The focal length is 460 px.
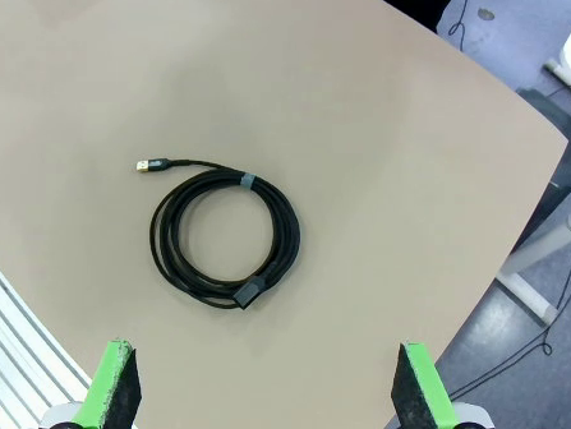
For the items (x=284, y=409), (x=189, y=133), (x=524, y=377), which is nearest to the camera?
(x=284, y=409)

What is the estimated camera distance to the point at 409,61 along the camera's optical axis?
56.3cm

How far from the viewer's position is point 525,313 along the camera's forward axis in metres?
1.333

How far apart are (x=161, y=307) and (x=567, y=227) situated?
3.175ft

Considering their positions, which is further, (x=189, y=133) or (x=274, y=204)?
(x=189, y=133)

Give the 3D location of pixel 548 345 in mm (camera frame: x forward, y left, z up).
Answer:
(1294, -864, -411)

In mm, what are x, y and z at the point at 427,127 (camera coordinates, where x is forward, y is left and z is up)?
(529, -170, 105)

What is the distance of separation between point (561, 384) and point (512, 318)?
0.959 ft

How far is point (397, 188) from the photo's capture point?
0.498 metres

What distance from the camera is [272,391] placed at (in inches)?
16.46

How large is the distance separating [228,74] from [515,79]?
1.566m

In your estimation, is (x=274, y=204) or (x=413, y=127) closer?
(x=274, y=204)

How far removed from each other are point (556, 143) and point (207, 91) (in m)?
0.453

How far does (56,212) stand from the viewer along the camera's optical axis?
473 millimetres

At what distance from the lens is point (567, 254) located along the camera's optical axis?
140.3 cm

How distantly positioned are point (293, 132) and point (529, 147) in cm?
30.2

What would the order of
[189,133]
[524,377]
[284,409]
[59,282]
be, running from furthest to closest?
[524,377] > [189,133] > [59,282] > [284,409]

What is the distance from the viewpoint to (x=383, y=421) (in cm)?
41.0

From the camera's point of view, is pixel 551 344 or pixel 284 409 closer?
pixel 284 409

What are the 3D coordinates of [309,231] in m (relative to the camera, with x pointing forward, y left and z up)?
(0.476, -0.025, -0.018)

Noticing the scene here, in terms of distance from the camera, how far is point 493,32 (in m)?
1.769

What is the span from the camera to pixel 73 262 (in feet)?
1.489

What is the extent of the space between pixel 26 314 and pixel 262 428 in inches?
15.28
